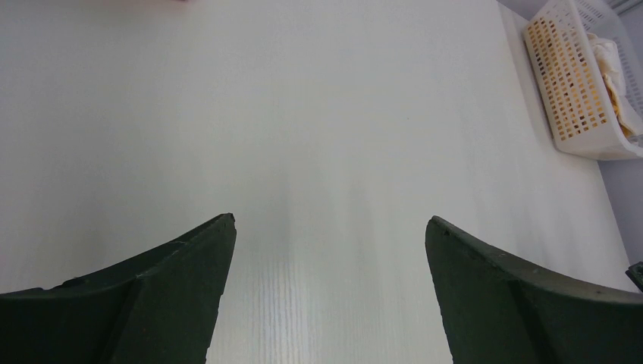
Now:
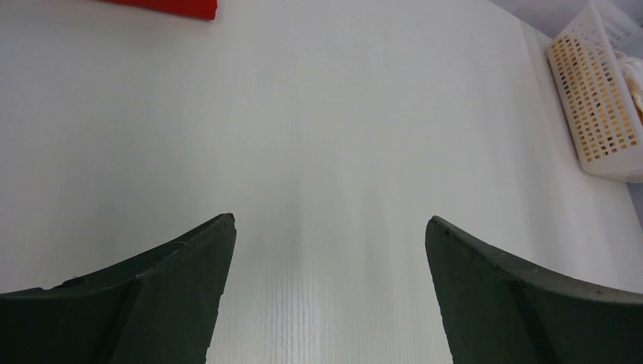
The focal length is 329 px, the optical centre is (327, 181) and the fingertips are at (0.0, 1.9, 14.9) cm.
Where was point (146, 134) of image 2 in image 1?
[123, 126]
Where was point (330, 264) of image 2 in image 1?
[318, 258]
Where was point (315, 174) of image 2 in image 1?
[299, 167]
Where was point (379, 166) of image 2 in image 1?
[362, 157]
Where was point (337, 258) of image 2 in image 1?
[324, 252]
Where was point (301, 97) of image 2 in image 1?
[282, 85]
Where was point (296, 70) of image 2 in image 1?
[276, 55]
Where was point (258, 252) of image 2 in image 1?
[245, 249]
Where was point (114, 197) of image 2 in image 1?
[93, 194]
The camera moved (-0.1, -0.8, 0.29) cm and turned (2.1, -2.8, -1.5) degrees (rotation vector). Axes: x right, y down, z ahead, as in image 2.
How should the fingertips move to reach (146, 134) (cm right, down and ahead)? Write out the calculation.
Match in image 1: (123, 126)
Lens distortion: small
Corrected for the turn = (123, 126) rotated by (-2.1, 2.8, 1.5) degrees = (147, 135)
Shift in x = 147 - 146 = 1 px, too small to triangulate
Depth ≈ 25.0 cm
Right of the camera = (x - centre x) × depth / focal length = (146 - 327) × 25.0 / 329 = -13.8 cm
Down from the camera = (y - centre y) × depth / focal length = (134 - 181) × 25.0 / 329 = -3.6 cm
From the fingertips = (right, down, depth) - fingertips = (-13.8, -3.6, 25.0) - (0.0, 1.9, 14.9) = (-13.8, -5.5, 10.1) cm
If I closed now, would that point be between the fingertips? no
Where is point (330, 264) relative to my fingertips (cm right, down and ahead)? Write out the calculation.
Match in image 1: (318, 258)
Lens distortion: small
Corrected for the turn = (318, 258) rotated by (-2.1, 2.8, 1.5) degrees = (332, 271)
Shift in y = 271 - 264 = 7 px, too small to triangulate
Depth ≈ 29.2 cm
Right of the camera = (x - centre x) × depth / focal length = (330 - 327) × 29.2 / 329 = 0.3 cm
Down from the camera = (y - centre y) × depth / focal length = (264 - 181) × 29.2 / 329 = 7.4 cm
From the fingertips = (right, down, depth) - fingertips = (0.3, 7.4, 29.2) - (0.0, 1.9, 14.9) = (0.3, 5.5, 14.3) cm
If I closed now, would that point be between the fingertips? no
